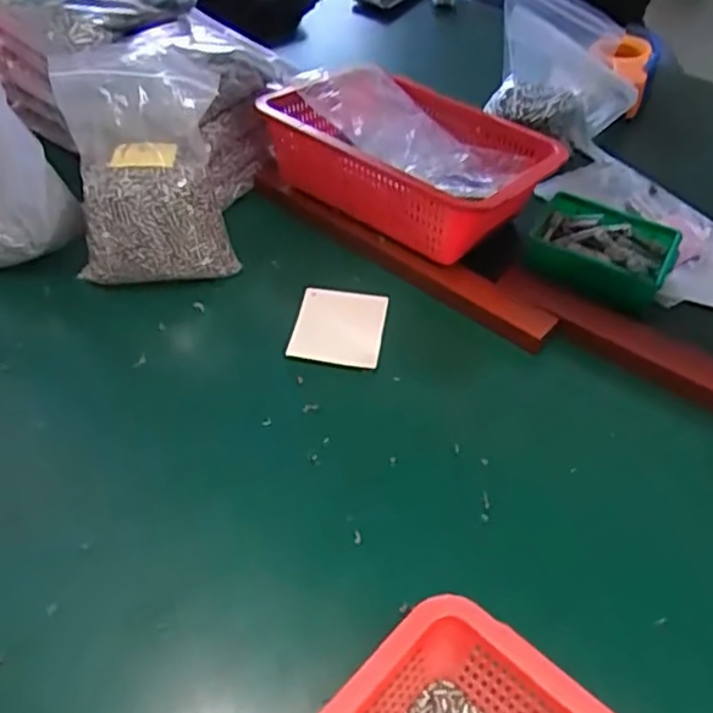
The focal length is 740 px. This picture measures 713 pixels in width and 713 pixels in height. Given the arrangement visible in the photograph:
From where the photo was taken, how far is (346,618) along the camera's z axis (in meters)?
0.586

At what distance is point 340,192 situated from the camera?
0.818m

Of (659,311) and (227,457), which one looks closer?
(227,457)

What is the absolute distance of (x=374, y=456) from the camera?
681 mm

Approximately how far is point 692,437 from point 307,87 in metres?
0.562

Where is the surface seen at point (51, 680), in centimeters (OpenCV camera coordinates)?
(-22.8, 24.3, 55.3)

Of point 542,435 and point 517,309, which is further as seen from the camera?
point 517,309

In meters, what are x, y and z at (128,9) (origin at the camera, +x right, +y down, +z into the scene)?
(-0.263, -0.401, 0.853)

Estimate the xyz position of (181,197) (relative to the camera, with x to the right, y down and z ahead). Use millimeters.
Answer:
(-177, -161, 746)

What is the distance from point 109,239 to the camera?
2.501 feet

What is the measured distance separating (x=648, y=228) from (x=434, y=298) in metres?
0.247

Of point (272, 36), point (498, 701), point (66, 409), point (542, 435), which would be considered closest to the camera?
point (498, 701)

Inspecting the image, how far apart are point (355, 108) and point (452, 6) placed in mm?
536

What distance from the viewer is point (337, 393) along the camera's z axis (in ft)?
2.361

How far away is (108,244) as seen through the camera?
0.767 meters

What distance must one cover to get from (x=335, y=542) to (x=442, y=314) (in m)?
0.280

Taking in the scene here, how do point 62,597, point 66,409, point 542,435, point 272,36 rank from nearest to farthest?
point 62,597 → point 542,435 → point 66,409 → point 272,36

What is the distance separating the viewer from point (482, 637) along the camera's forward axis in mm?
481

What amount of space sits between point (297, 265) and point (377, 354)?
16.4 centimetres

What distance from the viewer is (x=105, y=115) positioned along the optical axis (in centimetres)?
82.3

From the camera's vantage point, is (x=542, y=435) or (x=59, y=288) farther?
(x=59, y=288)

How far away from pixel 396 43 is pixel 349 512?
36.54 inches

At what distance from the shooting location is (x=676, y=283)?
796 millimetres
